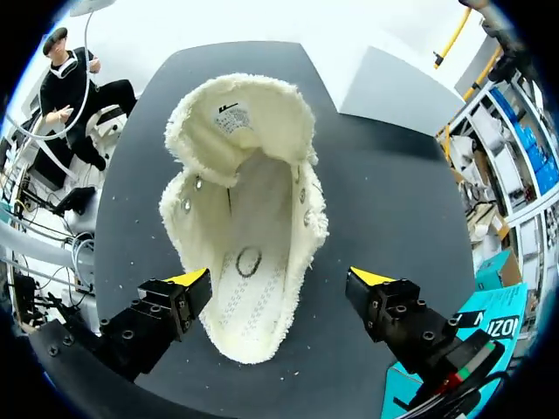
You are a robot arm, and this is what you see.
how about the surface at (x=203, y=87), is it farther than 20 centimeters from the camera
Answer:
nope
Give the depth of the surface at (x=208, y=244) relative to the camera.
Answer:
Roughly 14 centimeters from the viewpoint.
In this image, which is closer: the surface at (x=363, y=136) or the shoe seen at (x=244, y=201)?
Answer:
The shoe seen at (x=244, y=201) is nearer the lens.
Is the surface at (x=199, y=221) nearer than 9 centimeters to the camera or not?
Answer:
nope
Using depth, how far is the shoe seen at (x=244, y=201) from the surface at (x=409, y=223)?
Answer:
About 23 centimeters, straight-line.
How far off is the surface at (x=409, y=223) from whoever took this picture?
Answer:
That's 22 centimeters.
